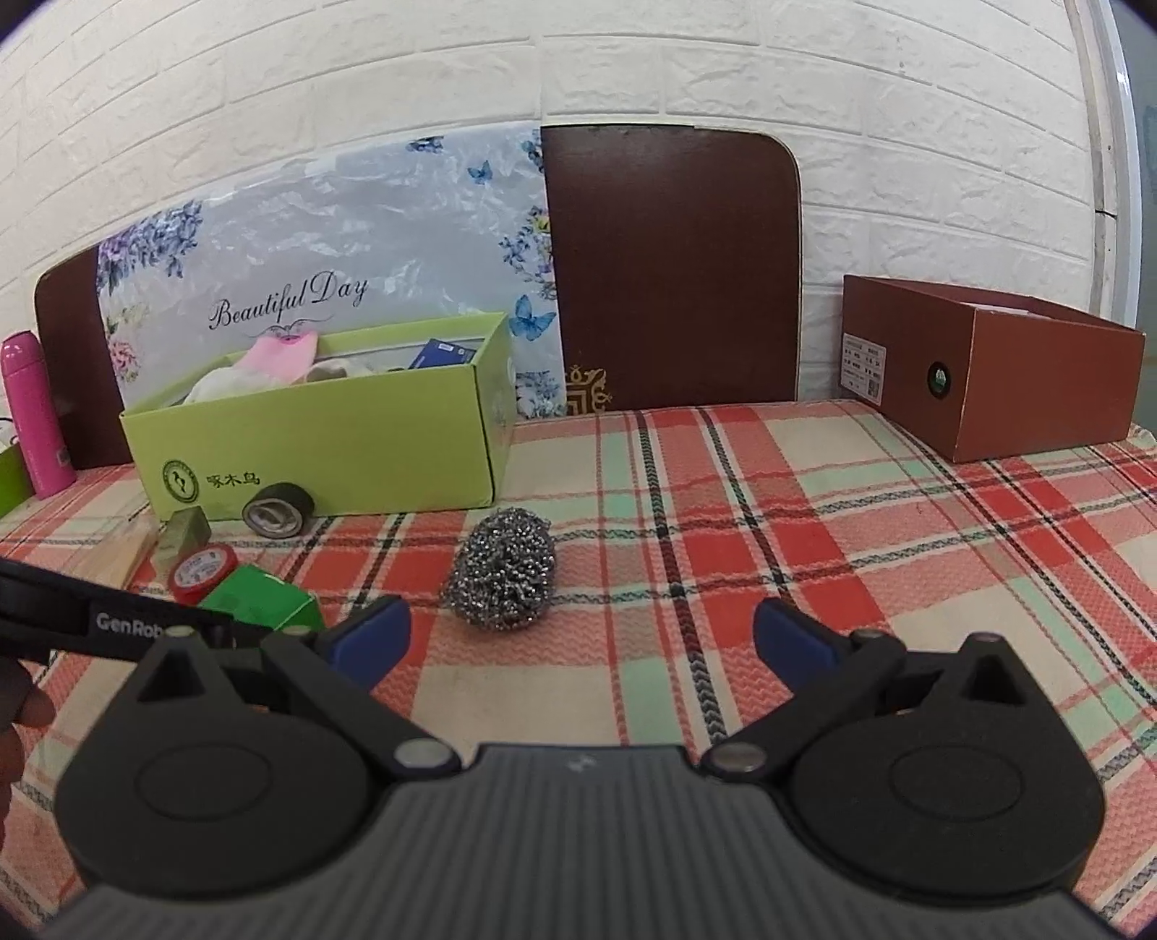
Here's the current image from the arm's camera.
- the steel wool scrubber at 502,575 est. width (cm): 4.6
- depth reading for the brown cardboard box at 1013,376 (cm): 28.6
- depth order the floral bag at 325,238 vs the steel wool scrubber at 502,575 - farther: floral bag
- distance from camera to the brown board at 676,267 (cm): 41.7
